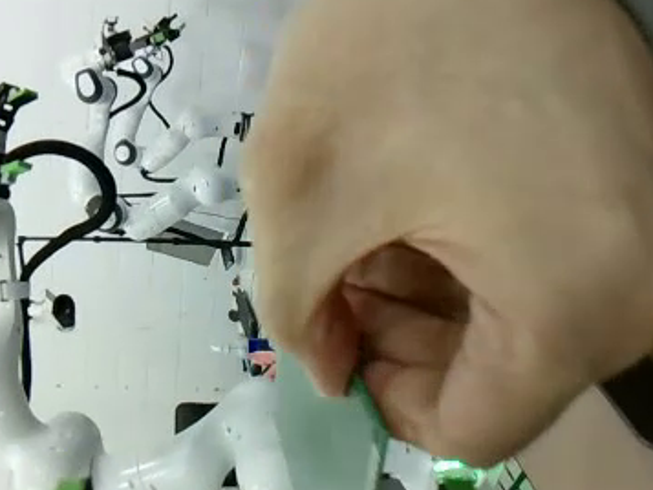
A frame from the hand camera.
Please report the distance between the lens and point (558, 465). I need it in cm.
Maybe 59.9 centimetres.
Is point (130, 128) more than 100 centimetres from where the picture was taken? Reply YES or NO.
YES
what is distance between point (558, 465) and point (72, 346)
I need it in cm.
It's about 326.8 centimetres.
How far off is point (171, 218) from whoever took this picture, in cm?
Estimated at 191.8 centimetres.
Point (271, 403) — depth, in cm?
That's 94.3 centimetres.
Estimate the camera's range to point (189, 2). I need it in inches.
Looks like 114.9 inches.
